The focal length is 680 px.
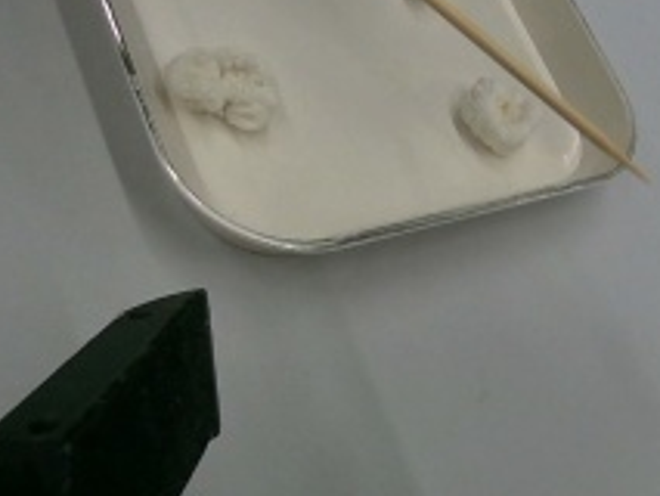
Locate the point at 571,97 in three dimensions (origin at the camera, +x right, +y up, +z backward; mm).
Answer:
(82, 51, -221)

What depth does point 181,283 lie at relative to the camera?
153mm

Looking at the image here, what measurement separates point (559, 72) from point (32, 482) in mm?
208

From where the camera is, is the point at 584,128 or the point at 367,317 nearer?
the point at 367,317

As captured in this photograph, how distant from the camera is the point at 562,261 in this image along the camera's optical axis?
197mm

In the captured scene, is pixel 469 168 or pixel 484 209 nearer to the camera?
pixel 484 209

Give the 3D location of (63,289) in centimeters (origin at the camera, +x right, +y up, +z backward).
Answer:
(-5.3, -0.9, -14.4)

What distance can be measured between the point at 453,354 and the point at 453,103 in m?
0.079

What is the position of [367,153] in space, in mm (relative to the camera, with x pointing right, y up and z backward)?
(11, 25, -184)

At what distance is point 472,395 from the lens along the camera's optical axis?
0.546ft

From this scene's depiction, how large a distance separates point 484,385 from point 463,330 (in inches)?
0.61

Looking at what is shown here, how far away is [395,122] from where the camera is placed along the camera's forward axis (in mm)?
192

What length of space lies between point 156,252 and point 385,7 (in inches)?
4.30

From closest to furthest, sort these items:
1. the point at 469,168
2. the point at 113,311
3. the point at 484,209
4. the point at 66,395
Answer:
the point at 66,395
the point at 113,311
the point at 484,209
the point at 469,168

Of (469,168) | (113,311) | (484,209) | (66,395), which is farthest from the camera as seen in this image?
(469,168)

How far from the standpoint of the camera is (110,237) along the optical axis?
15.3 centimetres

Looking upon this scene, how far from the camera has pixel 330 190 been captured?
0.572 feet

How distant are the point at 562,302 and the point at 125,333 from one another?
14.1 centimetres

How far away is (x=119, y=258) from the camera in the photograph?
0.151 meters

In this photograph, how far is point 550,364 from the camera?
0.587 ft

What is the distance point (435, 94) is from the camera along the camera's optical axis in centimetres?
20.3

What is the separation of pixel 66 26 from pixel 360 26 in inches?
3.12

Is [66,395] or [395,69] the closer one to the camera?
[66,395]
